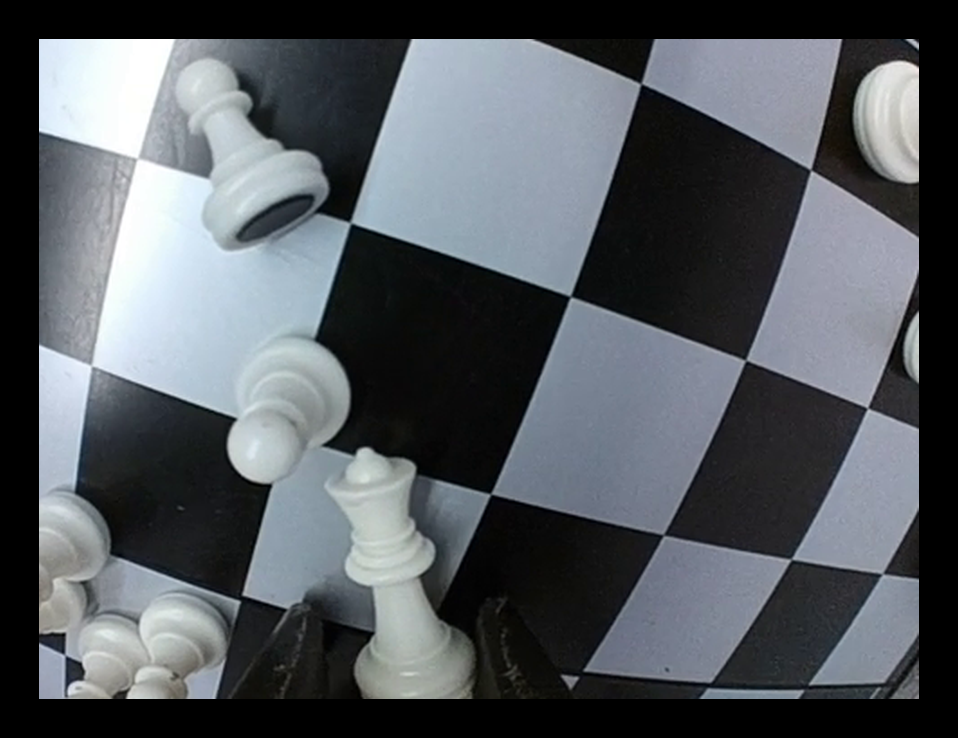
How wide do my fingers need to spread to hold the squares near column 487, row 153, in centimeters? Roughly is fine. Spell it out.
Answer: three centimetres
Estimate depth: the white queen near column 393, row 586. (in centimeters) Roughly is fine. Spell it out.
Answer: eight centimetres
